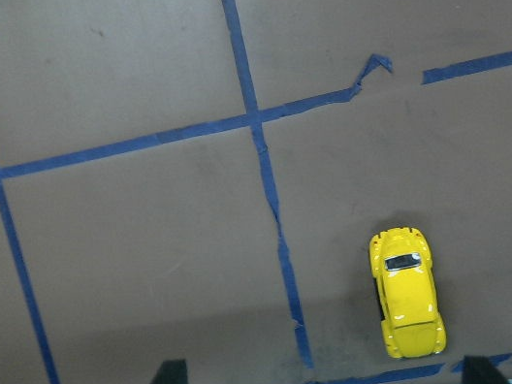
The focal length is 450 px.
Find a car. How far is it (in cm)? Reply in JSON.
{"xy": [413, 327], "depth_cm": 33.7}
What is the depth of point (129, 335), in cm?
40.6
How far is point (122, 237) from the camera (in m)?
0.393
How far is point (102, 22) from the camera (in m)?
0.368
